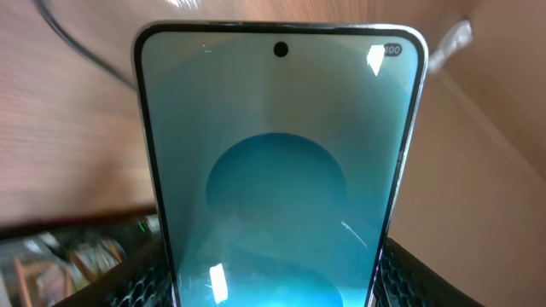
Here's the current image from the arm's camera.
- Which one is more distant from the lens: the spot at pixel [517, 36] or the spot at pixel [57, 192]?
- It would be the spot at pixel [517, 36].
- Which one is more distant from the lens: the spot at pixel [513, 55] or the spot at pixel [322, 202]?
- It would be the spot at pixel [513, 55].
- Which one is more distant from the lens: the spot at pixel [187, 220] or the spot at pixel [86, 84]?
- It would be the spot at pixel [86, 84].
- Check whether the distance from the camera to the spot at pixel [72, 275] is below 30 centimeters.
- No.
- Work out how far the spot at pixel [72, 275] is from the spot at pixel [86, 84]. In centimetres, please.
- I'd say 34.9 centimeters.
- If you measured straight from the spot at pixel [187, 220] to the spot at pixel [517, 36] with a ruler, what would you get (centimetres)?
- ~68.1 centimeters
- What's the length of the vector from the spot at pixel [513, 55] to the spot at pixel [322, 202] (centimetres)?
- It comes to 68.3 centimeters.
